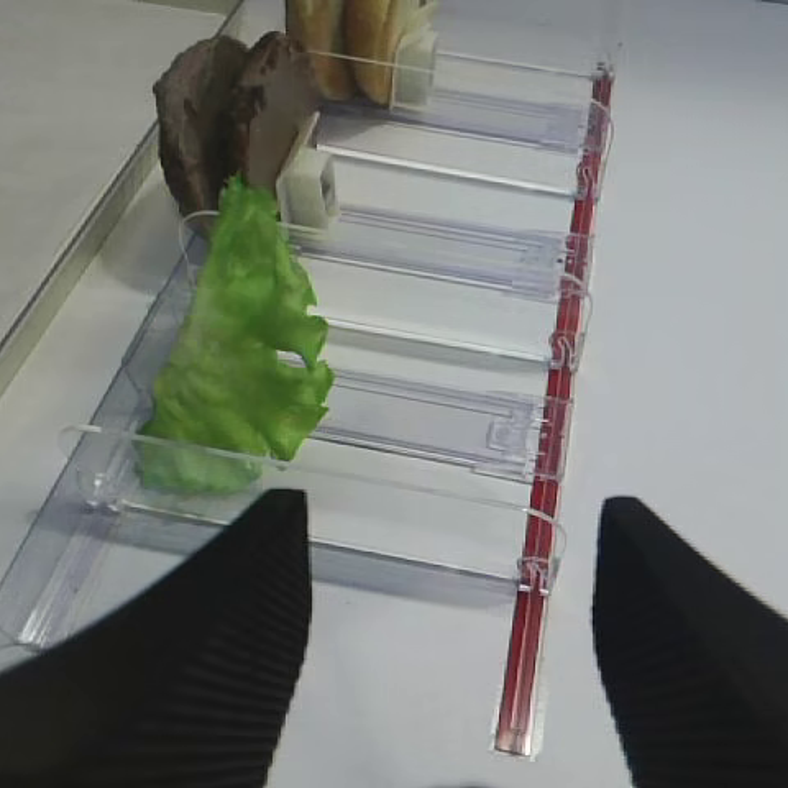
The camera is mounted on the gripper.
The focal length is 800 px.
The TCP must translate sideways to align with the lettuce leaf at 227,394, by 8cm left.
